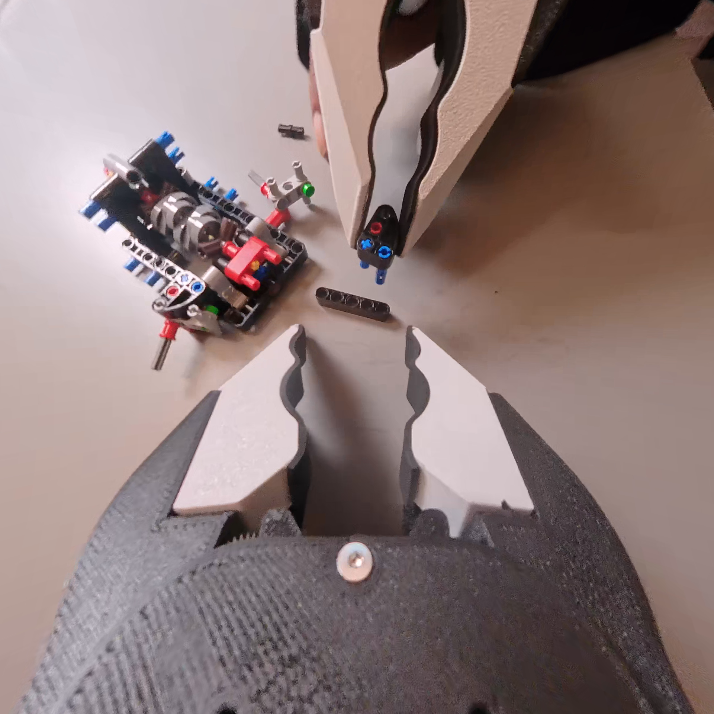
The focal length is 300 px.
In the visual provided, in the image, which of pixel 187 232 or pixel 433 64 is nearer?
pixel 187 232

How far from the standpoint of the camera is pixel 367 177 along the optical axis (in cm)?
10.7

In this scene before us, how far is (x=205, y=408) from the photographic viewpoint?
0.282ft

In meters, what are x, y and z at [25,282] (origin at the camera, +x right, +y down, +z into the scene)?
(-0.184, -0.041, 0.166)

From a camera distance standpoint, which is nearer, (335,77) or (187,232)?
(335,77)

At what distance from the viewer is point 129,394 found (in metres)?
0.149

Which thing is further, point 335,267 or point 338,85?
point 335,267

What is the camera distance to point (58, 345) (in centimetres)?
15.6

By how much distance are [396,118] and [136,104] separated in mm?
172

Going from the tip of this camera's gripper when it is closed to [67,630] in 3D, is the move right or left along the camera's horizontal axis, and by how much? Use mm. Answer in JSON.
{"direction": "left", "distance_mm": 44}

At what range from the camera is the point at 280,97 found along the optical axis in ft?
0.655

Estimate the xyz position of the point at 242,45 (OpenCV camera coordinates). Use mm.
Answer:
(-81, -221, 212)

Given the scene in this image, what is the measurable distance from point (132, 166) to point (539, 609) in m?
0.204

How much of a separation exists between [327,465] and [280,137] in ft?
0.660

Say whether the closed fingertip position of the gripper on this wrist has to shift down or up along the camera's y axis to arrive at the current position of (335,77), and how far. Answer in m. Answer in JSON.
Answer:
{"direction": "up", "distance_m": 0.074}

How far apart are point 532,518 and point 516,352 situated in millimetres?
109

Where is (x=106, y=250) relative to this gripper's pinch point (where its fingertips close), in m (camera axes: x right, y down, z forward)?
(-0.143, -0.046, 0.018)

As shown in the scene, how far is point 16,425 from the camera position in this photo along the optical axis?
14.5 cm

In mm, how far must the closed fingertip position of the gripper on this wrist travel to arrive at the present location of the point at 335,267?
40

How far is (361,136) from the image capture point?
0.102 meters

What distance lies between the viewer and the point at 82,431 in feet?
0.475

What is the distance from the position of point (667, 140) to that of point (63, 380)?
37.4 centimetres

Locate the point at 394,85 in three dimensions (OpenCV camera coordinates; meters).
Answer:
(0.025, -0.182, 0.201)

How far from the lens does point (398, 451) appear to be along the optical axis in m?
0.142

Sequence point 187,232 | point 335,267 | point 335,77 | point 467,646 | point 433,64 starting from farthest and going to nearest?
point 433,64 → point 335,267 → point 187,232 → point 335,77 → point 467,646

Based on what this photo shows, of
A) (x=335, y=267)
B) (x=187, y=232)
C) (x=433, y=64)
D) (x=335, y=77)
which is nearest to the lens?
(x=335, y=77)

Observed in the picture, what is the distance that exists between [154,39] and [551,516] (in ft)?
1.157
